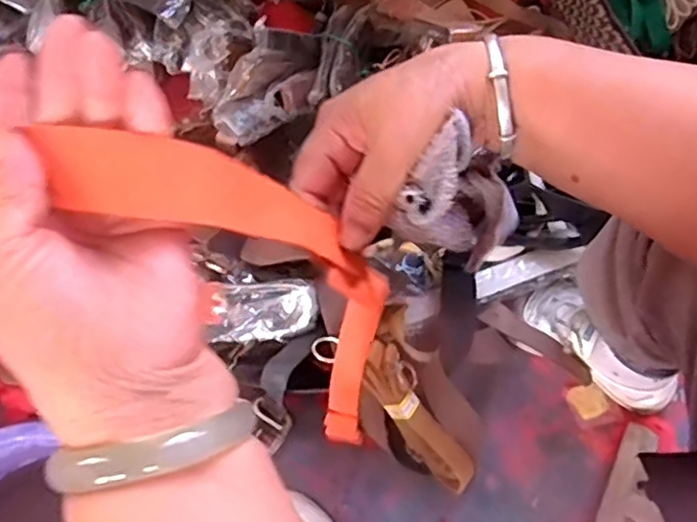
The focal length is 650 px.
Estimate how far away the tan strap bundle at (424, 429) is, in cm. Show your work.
Opposite edges: (365, 370), (479, 447)
True size ≈ 14.6 cm
Size in pixels = √((479 − 365)² + (447 − 370)²) = 138 px
Distance = focal length × true size ÷ size in pixels = 650 × 14.6 ÷ 138 = 68.8 cm
